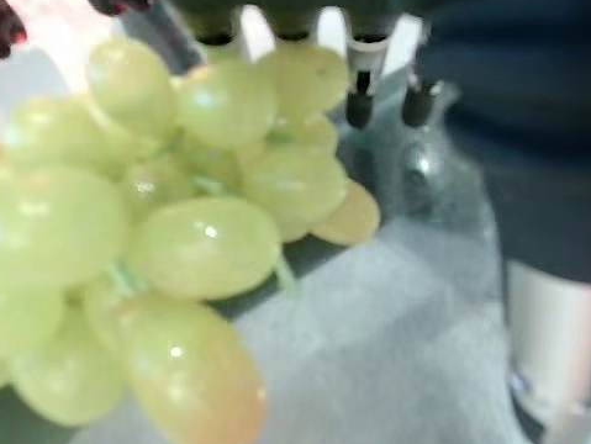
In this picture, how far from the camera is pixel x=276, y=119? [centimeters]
13.0 centimeters
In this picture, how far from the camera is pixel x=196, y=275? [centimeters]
10.2 centimeters
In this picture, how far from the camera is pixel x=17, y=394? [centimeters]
14.1 centimeters
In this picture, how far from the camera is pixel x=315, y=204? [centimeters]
12.1 centimeters
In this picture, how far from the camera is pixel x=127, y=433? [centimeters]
12.5 centimeters
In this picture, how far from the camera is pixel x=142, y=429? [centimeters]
12.4 centimeters
